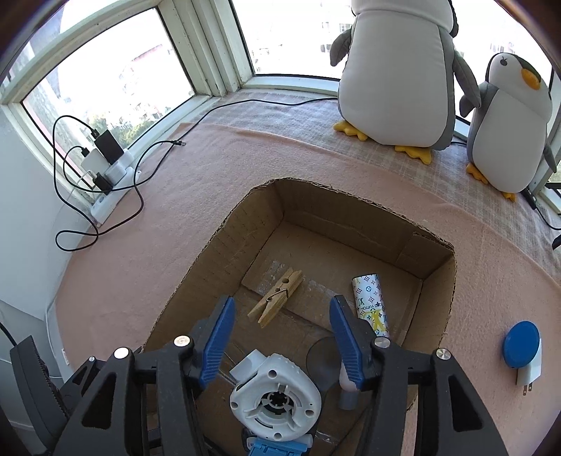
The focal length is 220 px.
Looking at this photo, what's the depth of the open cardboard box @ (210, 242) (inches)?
Looks like 6.2 in.
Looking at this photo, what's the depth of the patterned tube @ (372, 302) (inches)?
Looks like 6.1 in.
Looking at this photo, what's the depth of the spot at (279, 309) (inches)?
Looks like 7.1 in.
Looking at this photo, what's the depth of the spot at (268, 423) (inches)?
Looks like 4.1 in.
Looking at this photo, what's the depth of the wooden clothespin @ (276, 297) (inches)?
Looks like 6.6 in.
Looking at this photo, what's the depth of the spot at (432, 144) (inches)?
Looks like 8.6 in.
